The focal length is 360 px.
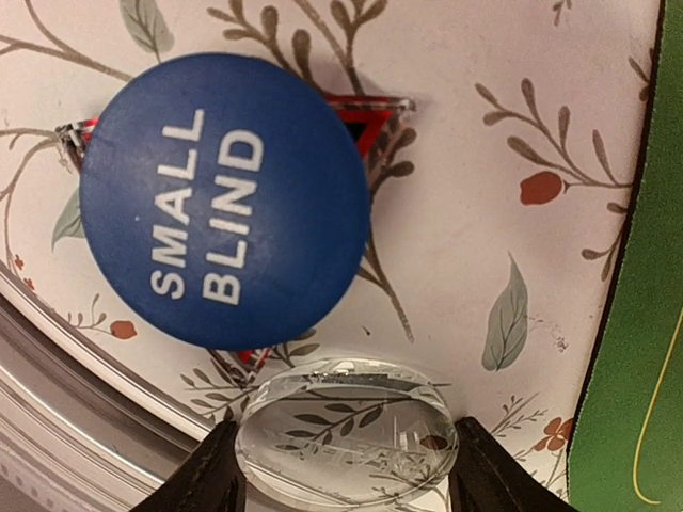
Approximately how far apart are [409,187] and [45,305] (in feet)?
0.339

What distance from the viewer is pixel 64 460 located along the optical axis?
0.350ft

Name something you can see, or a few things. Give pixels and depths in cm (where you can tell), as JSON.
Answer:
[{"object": "clear marker disc", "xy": [348, 433]}, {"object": "small black red-edged triangle", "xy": [371, 118], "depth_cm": 6.0}]

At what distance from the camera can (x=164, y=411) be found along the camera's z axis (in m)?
0.094

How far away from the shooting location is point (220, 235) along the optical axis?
0.052 m

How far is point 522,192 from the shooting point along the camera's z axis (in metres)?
0.068

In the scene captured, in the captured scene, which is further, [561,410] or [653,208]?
[561,410]

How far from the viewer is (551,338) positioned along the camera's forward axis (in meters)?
0.081

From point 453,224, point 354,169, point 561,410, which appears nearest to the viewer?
point 354,169

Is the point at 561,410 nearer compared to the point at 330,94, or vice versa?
the point at 330,94

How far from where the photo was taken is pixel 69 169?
65 millimetres

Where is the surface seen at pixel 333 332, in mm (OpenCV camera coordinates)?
(-2, 17, 80)

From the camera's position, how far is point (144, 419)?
0.114 metres

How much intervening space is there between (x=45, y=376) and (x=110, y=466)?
4.3cm

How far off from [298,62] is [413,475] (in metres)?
0.107

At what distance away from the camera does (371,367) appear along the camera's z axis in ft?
0.270

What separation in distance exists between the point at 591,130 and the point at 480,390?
0.228 ft

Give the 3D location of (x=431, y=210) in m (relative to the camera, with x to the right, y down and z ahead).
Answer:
(0.017, -0.008, 0.069)
